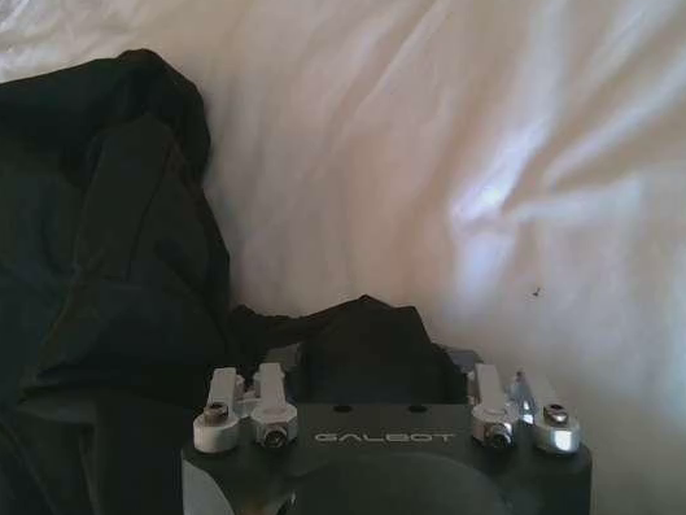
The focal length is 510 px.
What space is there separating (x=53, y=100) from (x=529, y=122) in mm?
299

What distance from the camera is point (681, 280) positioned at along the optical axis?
179 millimetres

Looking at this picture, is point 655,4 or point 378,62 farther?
point 378,62

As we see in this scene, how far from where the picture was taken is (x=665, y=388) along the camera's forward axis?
0.175 meters

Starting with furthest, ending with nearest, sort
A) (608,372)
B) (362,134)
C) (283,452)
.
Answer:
(362,134)
(608,372)
(283,452)

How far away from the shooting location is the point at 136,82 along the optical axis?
345 mm

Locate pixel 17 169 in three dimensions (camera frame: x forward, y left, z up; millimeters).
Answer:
(307, 199, 54)

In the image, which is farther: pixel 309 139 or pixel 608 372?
pixel 309 139

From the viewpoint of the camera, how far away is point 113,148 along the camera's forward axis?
0.300 meters

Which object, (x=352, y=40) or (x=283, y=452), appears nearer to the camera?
(x=283, y=452)

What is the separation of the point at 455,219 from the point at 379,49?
0.133 m

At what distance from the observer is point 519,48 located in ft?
0.803

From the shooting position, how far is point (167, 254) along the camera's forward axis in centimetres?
27.4

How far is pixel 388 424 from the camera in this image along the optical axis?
5.36 inches

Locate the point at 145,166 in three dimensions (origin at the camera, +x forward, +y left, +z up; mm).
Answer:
(294, 115, 53)

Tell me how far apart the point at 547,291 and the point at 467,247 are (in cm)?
4.3

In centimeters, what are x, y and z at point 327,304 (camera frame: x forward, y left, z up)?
(28.3, 0.9, -2.6)

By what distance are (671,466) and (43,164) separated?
1.140 feet

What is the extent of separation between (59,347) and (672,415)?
25.7 cm

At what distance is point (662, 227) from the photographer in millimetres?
187

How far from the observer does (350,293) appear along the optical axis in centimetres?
27.5

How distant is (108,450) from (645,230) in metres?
0.242

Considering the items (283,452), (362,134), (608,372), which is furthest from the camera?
(362,134)
